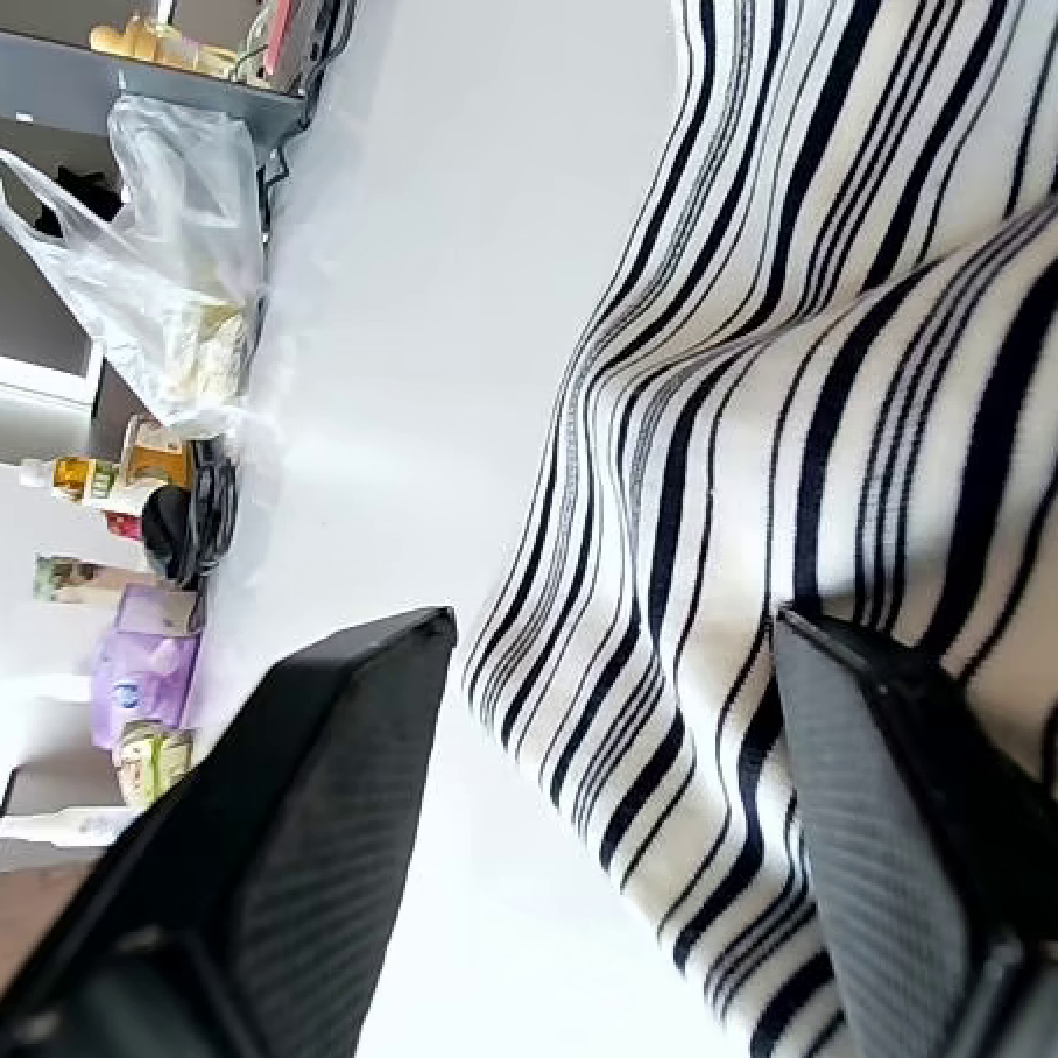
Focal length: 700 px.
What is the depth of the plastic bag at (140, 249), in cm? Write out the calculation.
Actual span ≈ 20.2 cm
Edge pixels: (71, 307), (253, 158)
Apparent span = √((253 − 71)² + (307 − 158)²) = 235 px
Distance from the camera = focal length × actual span / apparent span = 700 × 20.2 / 235 = 60.2 cm
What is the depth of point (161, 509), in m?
0.704
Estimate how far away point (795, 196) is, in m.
0.127
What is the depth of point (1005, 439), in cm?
8.2
